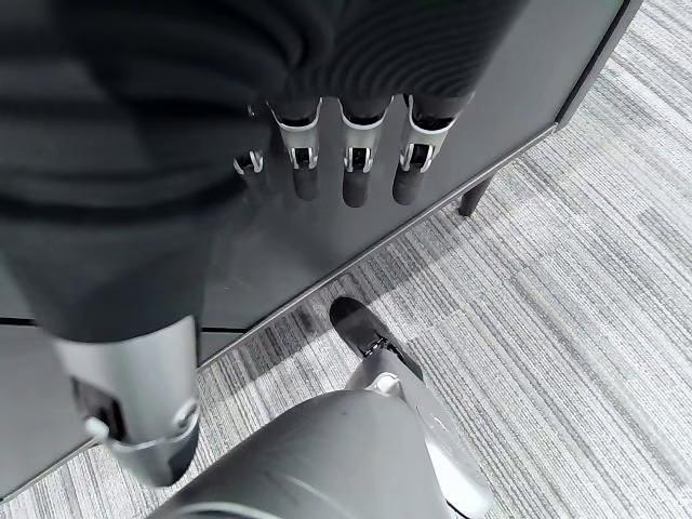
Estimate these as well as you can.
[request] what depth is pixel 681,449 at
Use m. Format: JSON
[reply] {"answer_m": 0.457}
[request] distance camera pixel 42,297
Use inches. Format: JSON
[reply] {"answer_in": 2.3}
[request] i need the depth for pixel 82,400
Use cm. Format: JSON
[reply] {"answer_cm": 7.8}
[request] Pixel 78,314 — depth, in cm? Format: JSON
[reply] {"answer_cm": 6.2}
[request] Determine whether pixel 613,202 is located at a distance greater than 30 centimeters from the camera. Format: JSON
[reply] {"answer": true}
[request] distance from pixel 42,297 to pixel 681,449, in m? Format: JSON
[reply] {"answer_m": 0.702}
